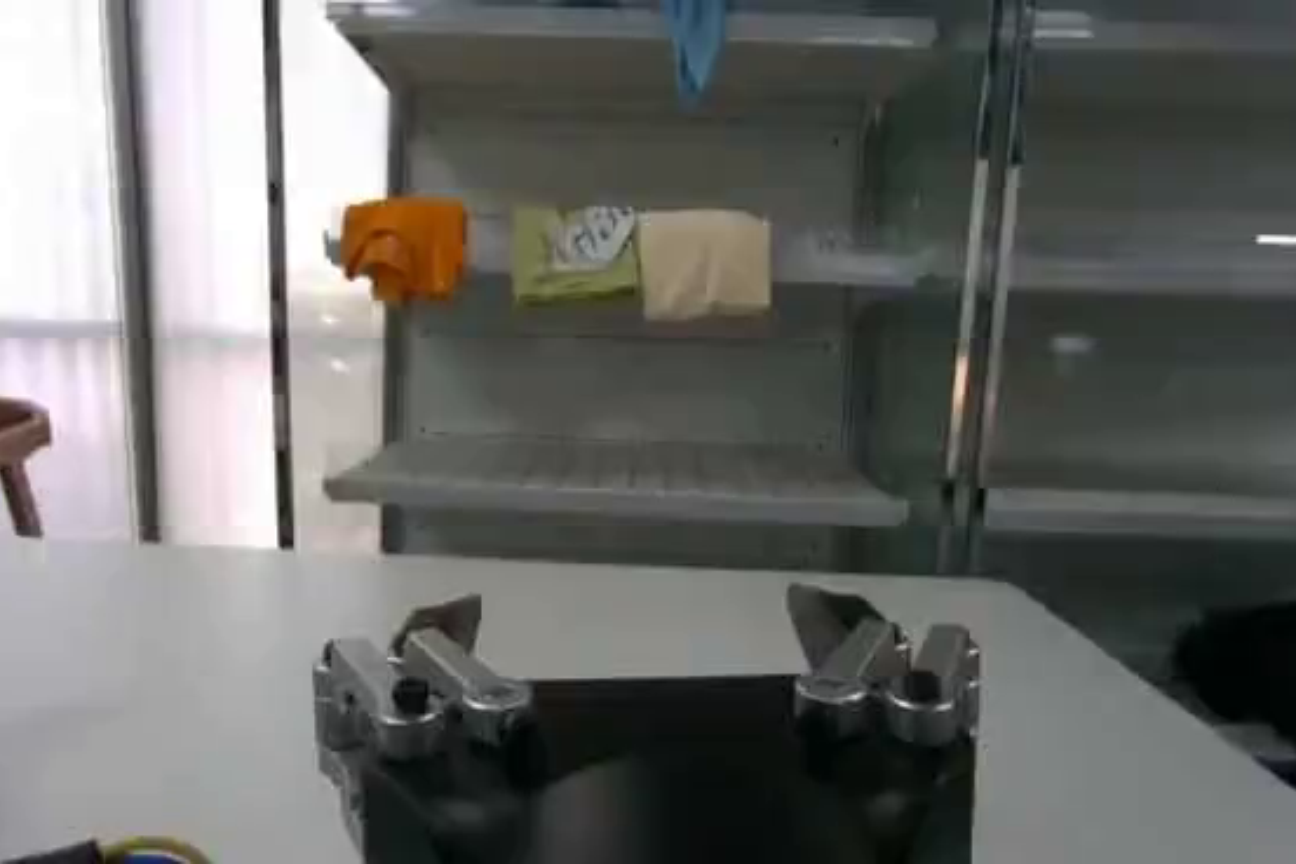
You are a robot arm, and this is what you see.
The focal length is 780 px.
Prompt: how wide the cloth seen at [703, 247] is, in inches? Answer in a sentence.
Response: The cloth seen at [703, 247] has a width of 7.3 in.

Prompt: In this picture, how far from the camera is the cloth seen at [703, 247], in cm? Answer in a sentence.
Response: The cloth seen at [703, 247] appears at a camera distance of 114.4 cm.

